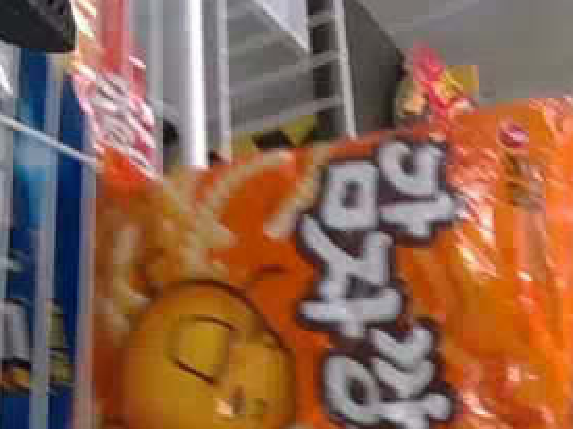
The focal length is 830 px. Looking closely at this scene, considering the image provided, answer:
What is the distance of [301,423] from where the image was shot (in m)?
0.317

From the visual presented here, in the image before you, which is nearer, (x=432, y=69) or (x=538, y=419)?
(x=538, y=419)

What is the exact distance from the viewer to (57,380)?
0.398 metres

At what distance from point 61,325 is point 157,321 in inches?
3.28

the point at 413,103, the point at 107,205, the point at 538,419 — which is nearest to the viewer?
the point at 538,419

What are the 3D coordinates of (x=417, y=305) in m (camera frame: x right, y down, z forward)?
(0.051, 0.035, 0.312)

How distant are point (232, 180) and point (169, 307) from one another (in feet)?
0.197

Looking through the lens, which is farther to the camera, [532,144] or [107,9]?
[107,9]

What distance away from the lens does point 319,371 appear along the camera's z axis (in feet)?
1.041

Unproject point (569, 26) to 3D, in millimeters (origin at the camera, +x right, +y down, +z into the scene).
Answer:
(556, -374, 1576)

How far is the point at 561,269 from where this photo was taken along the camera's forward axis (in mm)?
315

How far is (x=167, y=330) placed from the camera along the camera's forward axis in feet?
1.109

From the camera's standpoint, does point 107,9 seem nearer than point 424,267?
No

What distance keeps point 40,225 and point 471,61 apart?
1401 millimetres

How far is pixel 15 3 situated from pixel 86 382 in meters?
0.232

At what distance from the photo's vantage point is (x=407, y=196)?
13.03 inches

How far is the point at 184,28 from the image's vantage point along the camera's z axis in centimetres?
50.4

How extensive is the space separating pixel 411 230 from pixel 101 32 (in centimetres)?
21.9

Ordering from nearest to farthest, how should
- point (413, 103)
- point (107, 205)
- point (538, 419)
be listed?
point (538, 419), point (107, 205), point (413, 103)

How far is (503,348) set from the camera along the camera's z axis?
30.0cm

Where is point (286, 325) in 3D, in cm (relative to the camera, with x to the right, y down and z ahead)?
(0.1, 4.4, 32.6)

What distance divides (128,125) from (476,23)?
1.366m

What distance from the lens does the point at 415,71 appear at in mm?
1332
